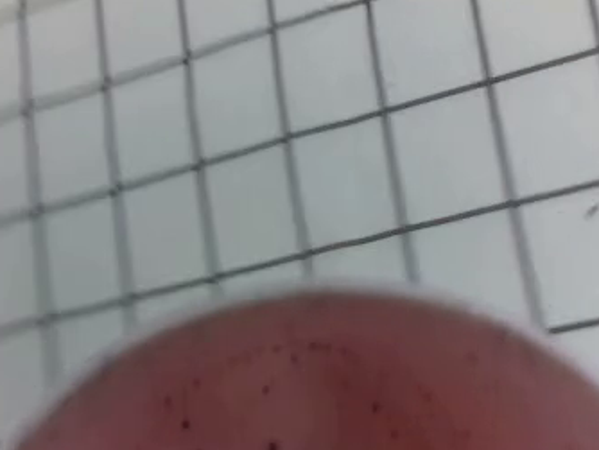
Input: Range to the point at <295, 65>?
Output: 15.3 in
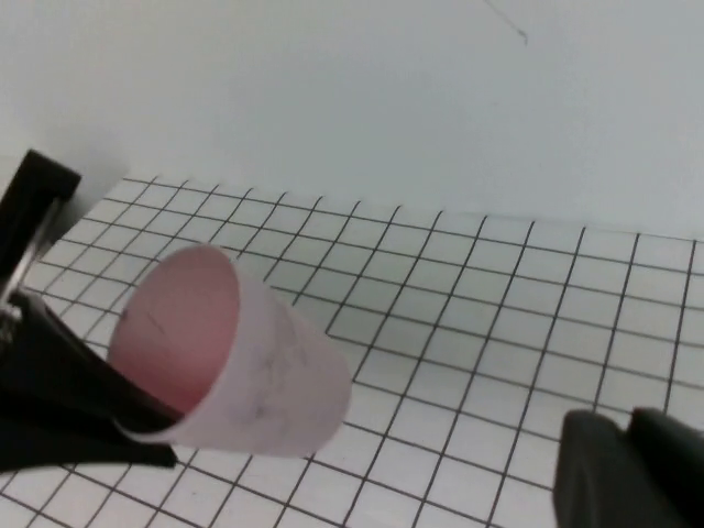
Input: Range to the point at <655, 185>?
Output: 22.6 in
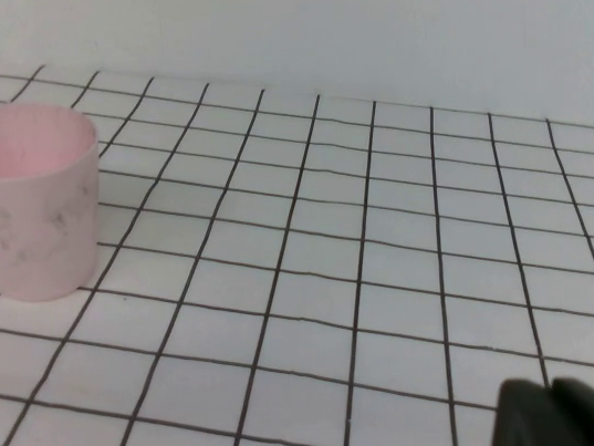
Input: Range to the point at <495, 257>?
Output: 16.5 in
